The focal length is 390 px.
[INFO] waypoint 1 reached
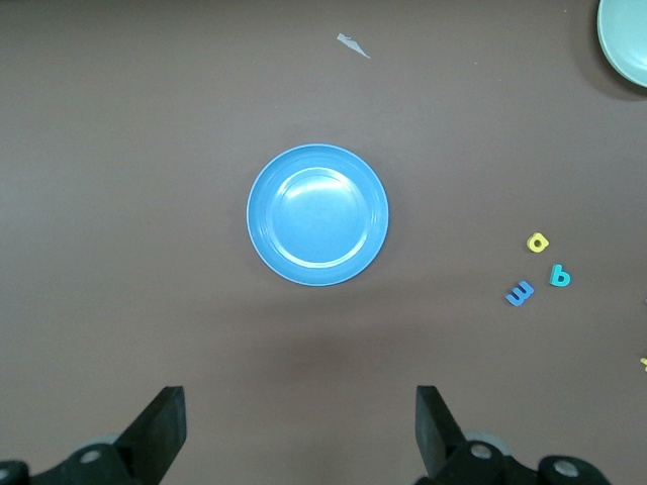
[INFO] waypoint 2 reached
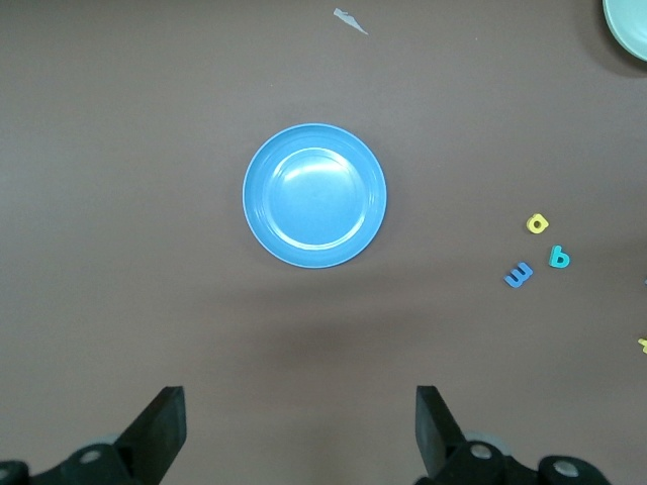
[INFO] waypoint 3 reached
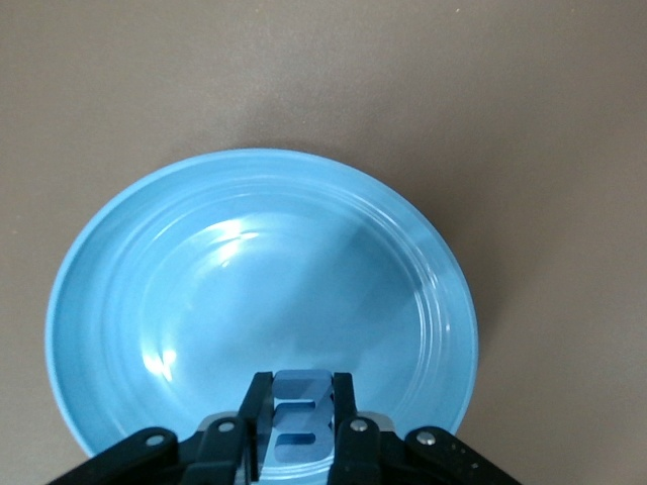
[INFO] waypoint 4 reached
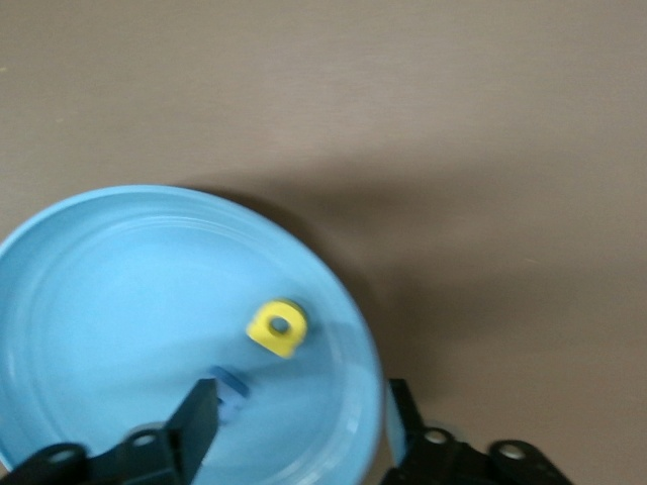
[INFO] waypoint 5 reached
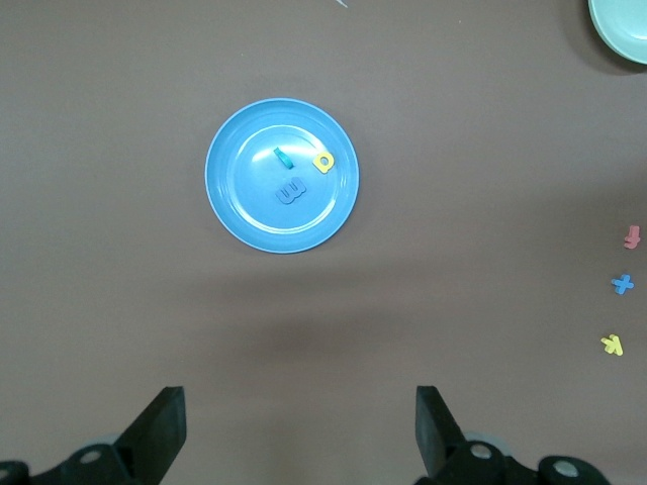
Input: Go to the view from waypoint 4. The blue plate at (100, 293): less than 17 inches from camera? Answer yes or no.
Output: Yes.
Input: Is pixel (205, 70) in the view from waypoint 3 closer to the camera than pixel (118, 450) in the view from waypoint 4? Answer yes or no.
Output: No.
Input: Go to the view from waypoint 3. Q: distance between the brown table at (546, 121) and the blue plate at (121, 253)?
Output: 8 inches.
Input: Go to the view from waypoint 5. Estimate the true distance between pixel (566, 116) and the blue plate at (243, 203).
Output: 18 inches.
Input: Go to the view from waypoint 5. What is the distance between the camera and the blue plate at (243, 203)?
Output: 21 inches.
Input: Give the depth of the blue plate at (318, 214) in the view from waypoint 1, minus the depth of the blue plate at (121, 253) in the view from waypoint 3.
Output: 15 inches.
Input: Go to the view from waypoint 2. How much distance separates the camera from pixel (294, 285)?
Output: 23 inches.
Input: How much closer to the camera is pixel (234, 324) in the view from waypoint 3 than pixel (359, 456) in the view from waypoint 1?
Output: 16 inches.
